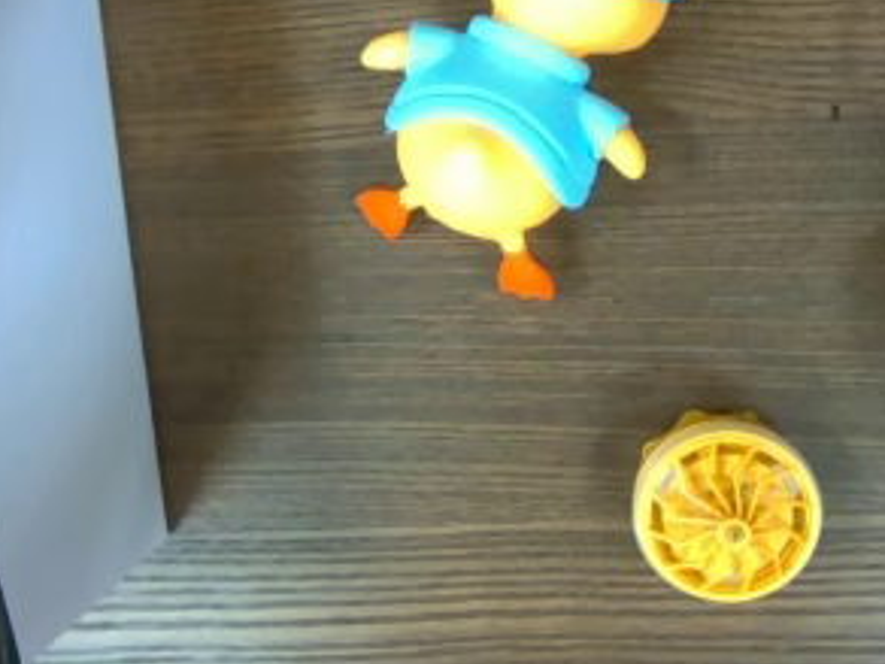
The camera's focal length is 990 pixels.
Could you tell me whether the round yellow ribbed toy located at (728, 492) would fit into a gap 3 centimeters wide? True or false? false
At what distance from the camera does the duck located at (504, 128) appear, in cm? 24.0 centimeters
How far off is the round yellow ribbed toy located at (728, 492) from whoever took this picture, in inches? 10.5 inches
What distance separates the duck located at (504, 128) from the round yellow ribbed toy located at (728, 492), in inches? 4.6 inches
